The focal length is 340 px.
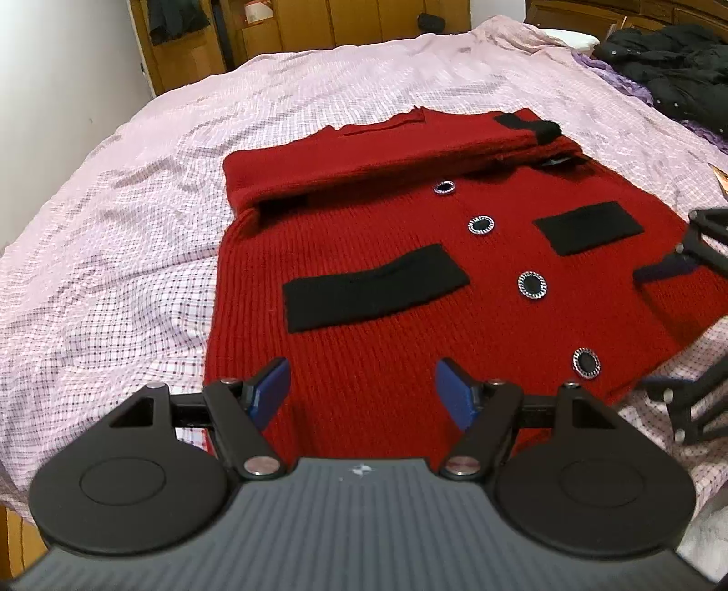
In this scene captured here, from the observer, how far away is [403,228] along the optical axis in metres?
0.268

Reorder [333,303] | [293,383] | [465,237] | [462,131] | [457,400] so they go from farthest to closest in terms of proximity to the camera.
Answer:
[462,131], [465,237], [333,303], [293,383], [457,400]

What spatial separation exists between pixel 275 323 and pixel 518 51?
4.313 feet

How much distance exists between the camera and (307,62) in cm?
101.2

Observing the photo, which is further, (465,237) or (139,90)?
(139,90)

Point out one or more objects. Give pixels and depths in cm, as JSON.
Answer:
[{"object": "small red knit cardigan", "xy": [409, 282], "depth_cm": 22.2}, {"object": "pink checked sheet", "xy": [136, 218], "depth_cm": 35.4}]

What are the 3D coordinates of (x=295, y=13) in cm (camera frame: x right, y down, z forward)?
(-53.7, -212.1, 197.7)

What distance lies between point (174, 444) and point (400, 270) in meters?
0.188

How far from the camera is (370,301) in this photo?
0.213m

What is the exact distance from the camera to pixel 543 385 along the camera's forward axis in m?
0.164

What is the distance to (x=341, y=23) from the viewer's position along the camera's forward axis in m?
2.075

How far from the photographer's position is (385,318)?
0.668 feet

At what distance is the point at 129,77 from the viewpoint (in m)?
2.136

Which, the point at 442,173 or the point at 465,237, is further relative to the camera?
the point at 442,173

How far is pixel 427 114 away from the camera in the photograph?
455 millimetres

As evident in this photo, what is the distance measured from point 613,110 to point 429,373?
0.687 metres

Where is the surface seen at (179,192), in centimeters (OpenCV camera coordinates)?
(-25.2, -12.7, 40.3)

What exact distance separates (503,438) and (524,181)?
31.4cm
